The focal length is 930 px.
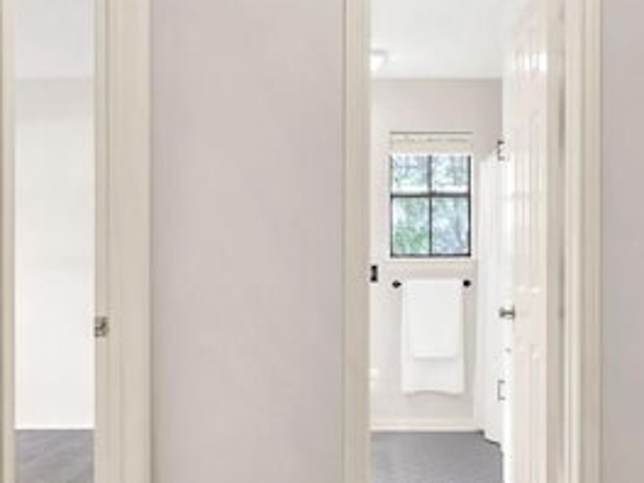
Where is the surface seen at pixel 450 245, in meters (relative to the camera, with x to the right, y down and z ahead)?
(0.91, 0.03, 6.49)

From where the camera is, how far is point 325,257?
2685 millimetres

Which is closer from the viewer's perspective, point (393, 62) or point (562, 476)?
point (562, 476)

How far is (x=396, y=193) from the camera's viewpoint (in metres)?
6.50

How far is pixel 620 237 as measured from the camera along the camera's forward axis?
105 inches

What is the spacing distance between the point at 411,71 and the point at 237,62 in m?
3.71

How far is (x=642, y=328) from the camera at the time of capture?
265 cm

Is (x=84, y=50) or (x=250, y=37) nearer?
(x=250, y=37)

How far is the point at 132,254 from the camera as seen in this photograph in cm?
258

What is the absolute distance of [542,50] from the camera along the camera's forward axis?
2.93m

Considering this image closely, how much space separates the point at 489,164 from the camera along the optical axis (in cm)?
614

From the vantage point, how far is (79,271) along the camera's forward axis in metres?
6.88

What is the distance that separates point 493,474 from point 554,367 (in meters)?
2.28

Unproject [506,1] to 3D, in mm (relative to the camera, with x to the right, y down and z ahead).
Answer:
(824, -1065, 4164)

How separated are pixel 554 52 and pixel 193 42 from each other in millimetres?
1076

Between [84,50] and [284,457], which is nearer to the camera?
[284,457]

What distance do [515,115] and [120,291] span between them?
1760mm

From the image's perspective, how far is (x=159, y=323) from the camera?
2.68 meters

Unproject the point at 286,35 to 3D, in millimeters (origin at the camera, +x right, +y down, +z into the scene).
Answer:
(-99, -591, 2716)

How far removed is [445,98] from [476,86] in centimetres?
24

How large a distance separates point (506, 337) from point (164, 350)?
184 cm
